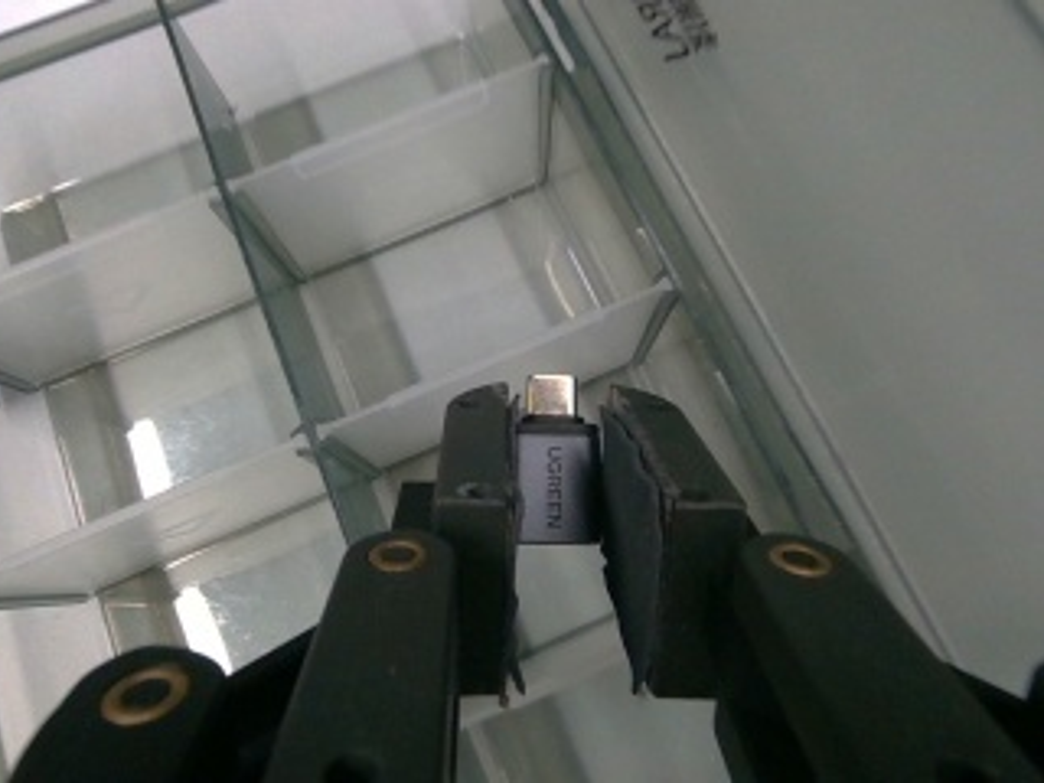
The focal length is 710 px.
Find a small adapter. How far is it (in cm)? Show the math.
Position in the image: (556, 438)
Edge pixels: (557, 376), (557, 543)
Apparent span = 543 − 376 = 167 px
Real span ≈ 2.2 cm
Distance from the camera = focal length × real span ÷ apparent span = 710 × 2.2 ÷ 167 = 9.4 cm
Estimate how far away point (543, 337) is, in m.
0.095
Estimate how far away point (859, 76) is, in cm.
17.0
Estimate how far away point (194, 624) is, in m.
0.146
